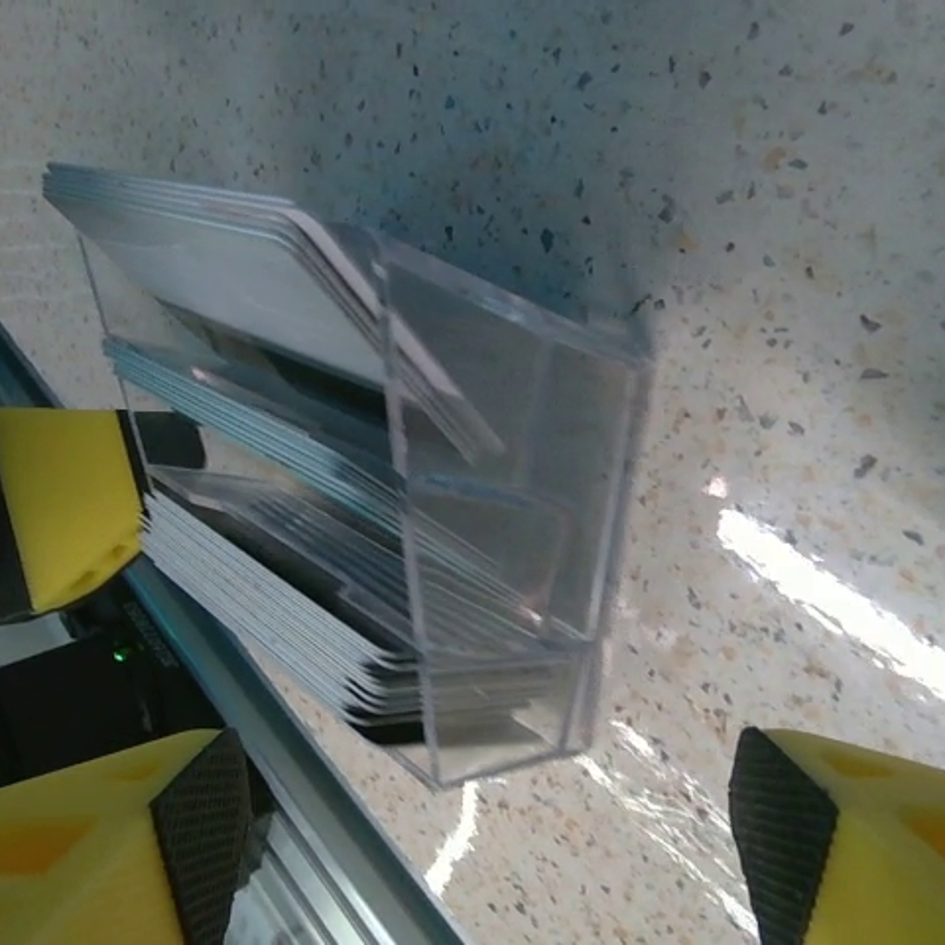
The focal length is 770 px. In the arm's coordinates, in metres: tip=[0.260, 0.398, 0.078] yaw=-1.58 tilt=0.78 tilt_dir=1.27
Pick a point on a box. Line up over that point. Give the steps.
Box: at (495, 512)
Spot straight below the gripper: (744, 598)
Gap right in the picture ≈ -0.029 m
Gap up in the picture ≈ 0.018 m
Picture right, in the arm's axes = (cos(yaw), sin(yaw)) = (cos(-1.58), sin(-1.58)) = (-0.009, -1.000)
Picture up, in the arm's axes = (-sin(yaw), cos(yaw)) = (1.000, -0.009)
Move = gap right × picture right + gap up × picture up = -0.029 × (-0.009, -1.000) + 0.018 × (1.000, -0.009) = (0.018, 0.029) m
Goal = tip + move = (0.260, 0.398) + (0.018, 0.029) = (0.278, 0.427) m
Distance to move = √(0.018² + 0.029²) = 0.034 m
Already lined up (within 0.02 m)? 0.034 ≥ 0.02, so no
